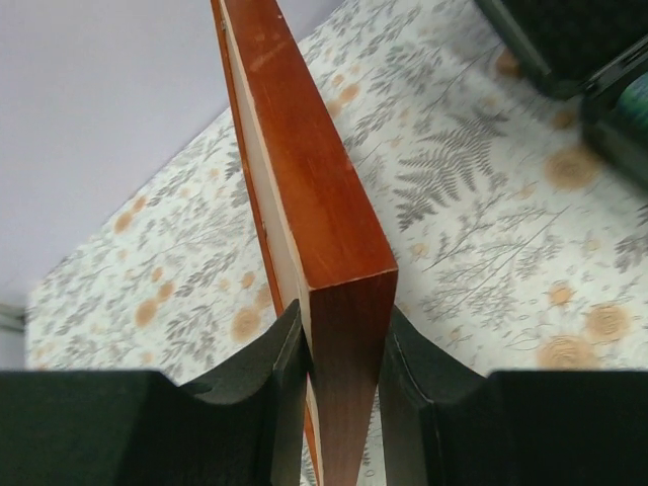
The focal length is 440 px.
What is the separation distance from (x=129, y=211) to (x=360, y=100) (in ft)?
1.40

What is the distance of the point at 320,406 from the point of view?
121mm

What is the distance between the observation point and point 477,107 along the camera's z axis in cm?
45.4

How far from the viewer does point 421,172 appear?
0.46 meters

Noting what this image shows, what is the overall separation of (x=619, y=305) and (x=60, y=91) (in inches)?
27.25

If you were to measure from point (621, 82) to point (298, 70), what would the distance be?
12.40 inches

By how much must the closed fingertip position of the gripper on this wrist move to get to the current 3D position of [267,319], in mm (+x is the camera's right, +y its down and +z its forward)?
(-68, 63, 332)

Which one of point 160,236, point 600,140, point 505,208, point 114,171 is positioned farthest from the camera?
point 114,171

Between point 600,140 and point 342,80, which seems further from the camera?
point 342,80

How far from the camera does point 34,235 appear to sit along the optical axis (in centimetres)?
72.6

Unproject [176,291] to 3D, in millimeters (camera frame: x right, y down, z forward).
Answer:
(-192, 63, 583)

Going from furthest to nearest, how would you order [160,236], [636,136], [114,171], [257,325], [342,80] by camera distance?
[114,171]
[160,236]
[342,80]
[257,325]
[636,136]

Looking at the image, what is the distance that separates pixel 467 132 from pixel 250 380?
42.8 cm

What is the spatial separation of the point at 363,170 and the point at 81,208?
0.50 metres

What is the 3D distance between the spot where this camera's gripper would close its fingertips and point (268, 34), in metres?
0.10

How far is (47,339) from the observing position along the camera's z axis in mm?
698

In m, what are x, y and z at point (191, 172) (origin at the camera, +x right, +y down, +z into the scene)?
(-0.202, -0.108, 0.684)

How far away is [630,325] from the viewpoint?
299mm

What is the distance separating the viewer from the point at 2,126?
60.4 cm

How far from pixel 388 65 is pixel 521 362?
40.0cm

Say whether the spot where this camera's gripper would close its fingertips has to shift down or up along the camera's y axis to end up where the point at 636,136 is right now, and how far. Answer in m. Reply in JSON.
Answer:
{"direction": "up", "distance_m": 0.099}

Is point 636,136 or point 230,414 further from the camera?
point 636,136

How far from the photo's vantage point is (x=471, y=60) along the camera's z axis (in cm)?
48.6

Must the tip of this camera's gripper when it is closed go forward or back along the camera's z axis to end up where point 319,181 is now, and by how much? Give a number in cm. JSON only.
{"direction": "back", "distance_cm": 4.4}

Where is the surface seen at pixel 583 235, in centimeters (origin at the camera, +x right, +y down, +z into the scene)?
(21.3, -0.6, 34.2)

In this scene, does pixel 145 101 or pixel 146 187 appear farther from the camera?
pixel 146 187

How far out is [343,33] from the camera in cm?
63.5
